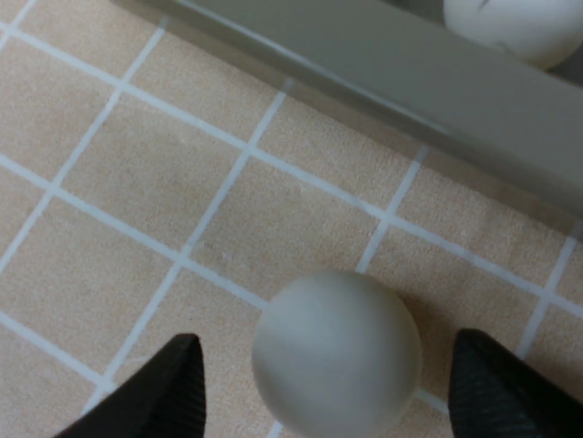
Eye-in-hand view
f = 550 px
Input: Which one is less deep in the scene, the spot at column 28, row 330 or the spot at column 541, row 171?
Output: the spot at column 541, row 171
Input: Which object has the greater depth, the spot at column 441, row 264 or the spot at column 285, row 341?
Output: the spot at column 441, row 264
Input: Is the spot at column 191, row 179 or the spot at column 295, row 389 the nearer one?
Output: the spot at column 295, row 389
